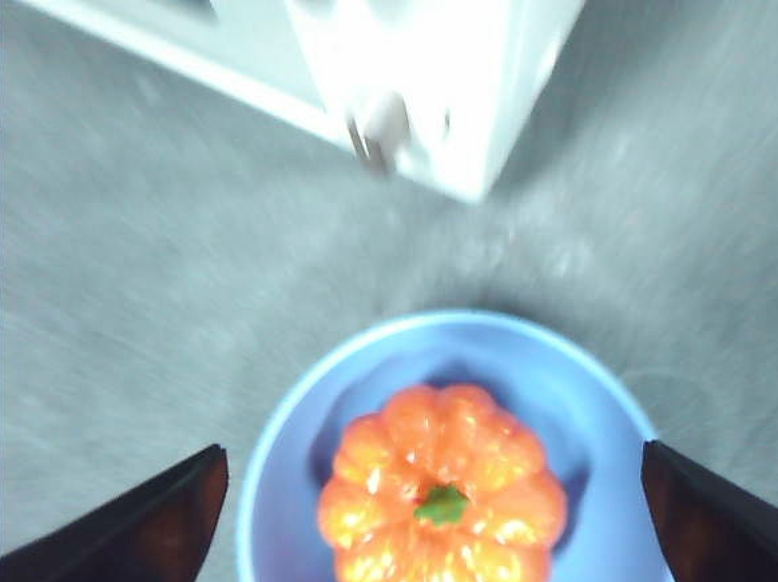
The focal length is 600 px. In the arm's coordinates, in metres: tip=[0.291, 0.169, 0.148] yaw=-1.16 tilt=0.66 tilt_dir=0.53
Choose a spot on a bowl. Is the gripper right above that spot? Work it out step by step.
Bowl: at (297, 427)
Spot straight below the gripper: (454, 472)
Offset right in the image: about -0.054 m
Offset up in the image: about 0.015 m
Image right, in the arm's axes = (cos(yaw), sin(yaw)) = (cos(-1.16), sin(-1.16)) = (0.399, -0.917)
Image up, in the arm's axes = (-sin(yaw), cos(yaw)) = (0.917, 0.399)
Move = offset right * image right + offset up * image up = -0.054 * (0.399, -0.917) + 0.015 * (0.917, 0.399) = (-0.008, 0.056) m
Target = tip + move = (0.291, 0.169) + (-0.008, 0.056) = (0.283, 0.225) m
Distance to move = sqrt((-0.008)^2 + 0.056^2) = 0.057 m
Lined up (within 0.02 m)? 0.057 >= 0.02, so no
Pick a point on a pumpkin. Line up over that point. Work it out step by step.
Pumpkin: at (444, 513)
Spot straight below the gripper: (454, 472)
Offset right in the image: about -0.003 m
Offset up in the image: about -0.012 m
Image right, in the arm's axes = (cos(yaw), sin(yaw)) = (cos(-1.16), sin(-1.16)) = (0.399, -0.917)
Image up, in the arm's axes = (-sin(yaw), cos(yaw)) = (0.917, 0.399)
Move = offset right * image right + offset up * image up = -0.003 * (0.399, -0.917) + (-0.012) * (0.917, 0.399) = (-0.012, -0.002) m
Target = tip + move = (0.291, 0.169) + (-0.012, -0.002) = (0.279, 0.167) m
Distance to move = sqrt((-0.012)^2 + (-0.002)^2) = 0.012 m
Lined up before moving (within 0.02 m)? 0.012 < 0.02, so yes
